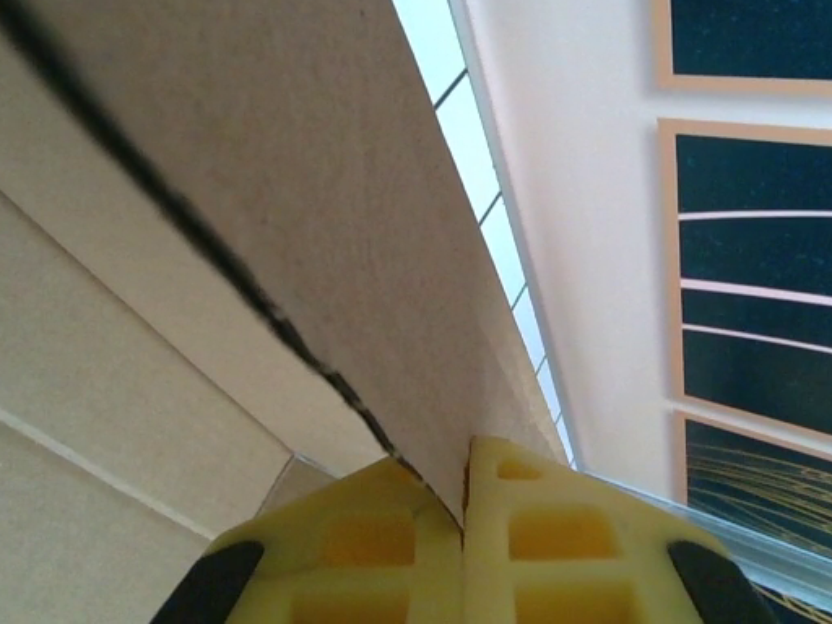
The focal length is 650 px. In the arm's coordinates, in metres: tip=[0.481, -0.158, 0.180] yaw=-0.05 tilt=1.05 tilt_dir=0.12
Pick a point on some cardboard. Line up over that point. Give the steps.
Cardboard: at (225, 43)
Spot straight below the gripper: left of the image
Gap right in the image ≈ -0.031 m, after correcting for the viewing angle (in raw pixels, the point is right of the landing spot)
Gap up in the image ≈ 0.061 m
Image right, in the arm's axes = (cos(yaw), sin(yaw)) = (cos(-0.05), sin(-0.05)) = (0.999, -0.050)
Image up, in the arm's axes = (-sin(yaw), cos(yaw)) = (0.050, 0.999)
Move = gap right × image right + gap up × image up = -0.031 × (0.999, -0.050) + 0.061 × (0.050, 0.999) = (-0.028, 0.062) m
Goal = tip + move = (0.481, -0.158) + (-0.028, 0.062) = (0.453, -0.096) m
Distance to move = √((-0.028)² + 0.062²) = 0.068 m
Already lined up (within 0.02 m)? 0.068 ≥ 0.02, so no
